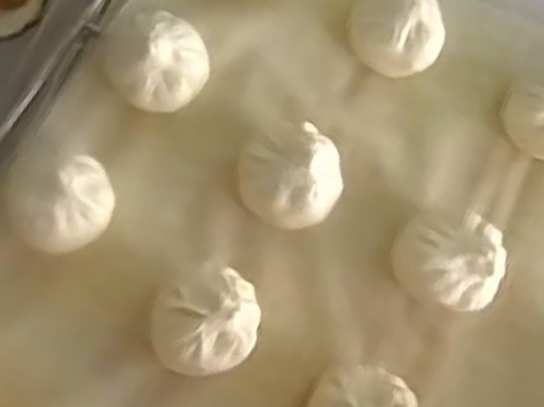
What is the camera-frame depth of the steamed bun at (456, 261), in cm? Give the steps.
Opposite edges: (391, 259), (507, 259)
True size across the line of sight ≈ 6.1 cm
Size in the image = 507 − 391 = 116 px
Focal length ≈ 940 px
Distance from the camera = focal length × true size ÷ size in the image = 940 × 6.1 ÷ 116 = 49.4 cm
